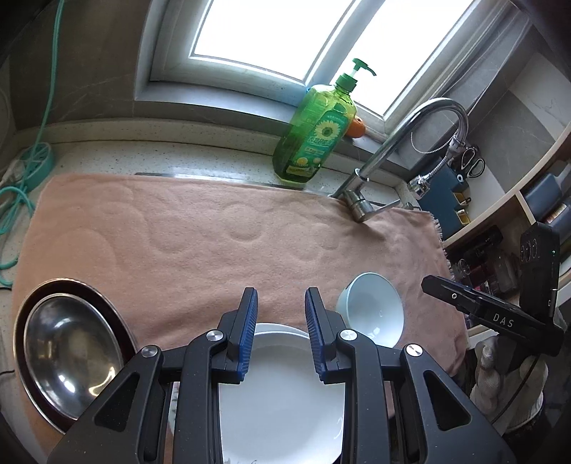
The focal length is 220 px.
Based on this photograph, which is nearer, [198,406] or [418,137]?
[198,406]

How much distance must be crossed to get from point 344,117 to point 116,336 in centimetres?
41.8

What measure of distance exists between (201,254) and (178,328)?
9.5cm

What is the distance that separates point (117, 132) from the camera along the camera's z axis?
30.6 centimetres

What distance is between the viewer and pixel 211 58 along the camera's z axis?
0.351 meters

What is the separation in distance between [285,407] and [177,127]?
1.556 ft

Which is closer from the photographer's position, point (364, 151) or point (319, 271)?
point (319, 271)

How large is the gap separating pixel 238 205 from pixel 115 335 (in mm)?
245

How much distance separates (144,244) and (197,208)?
0.300 feet

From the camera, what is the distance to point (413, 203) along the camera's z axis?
2.009ft

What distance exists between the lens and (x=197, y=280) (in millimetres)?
237

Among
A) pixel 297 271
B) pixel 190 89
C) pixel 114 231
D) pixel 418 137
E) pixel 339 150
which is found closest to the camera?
pixel 114 231

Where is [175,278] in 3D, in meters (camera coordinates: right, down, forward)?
(-0.120, 0.047, 0.226)

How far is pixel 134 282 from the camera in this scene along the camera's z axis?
0.202m

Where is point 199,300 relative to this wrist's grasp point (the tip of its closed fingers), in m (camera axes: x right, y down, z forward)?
(-0.091, 0.035, 0.094)

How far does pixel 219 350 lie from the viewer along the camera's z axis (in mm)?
73

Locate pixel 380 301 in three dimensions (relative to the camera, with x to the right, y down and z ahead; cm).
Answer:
(14.4, 9.3, 28.8)

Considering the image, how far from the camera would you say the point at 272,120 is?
40.9 cm

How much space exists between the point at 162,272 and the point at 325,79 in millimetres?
548

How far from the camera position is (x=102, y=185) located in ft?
0.769

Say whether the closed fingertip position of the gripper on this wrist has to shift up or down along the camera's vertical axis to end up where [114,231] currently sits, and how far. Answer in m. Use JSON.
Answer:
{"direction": "up", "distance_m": 0.042}

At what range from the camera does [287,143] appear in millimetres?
394

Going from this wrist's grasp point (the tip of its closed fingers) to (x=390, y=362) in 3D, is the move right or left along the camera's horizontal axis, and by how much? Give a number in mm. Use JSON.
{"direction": "right", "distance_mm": 40}

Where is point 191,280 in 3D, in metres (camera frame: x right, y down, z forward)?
(-0.103, 0.049, 0.233)

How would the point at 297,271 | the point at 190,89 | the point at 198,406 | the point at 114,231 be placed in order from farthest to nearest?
the point at 190,89 > the point at 297,271 > the point at 114,231 > the point at 198,406

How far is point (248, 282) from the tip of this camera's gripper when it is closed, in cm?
13.9

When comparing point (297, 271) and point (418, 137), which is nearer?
point (297, 271)
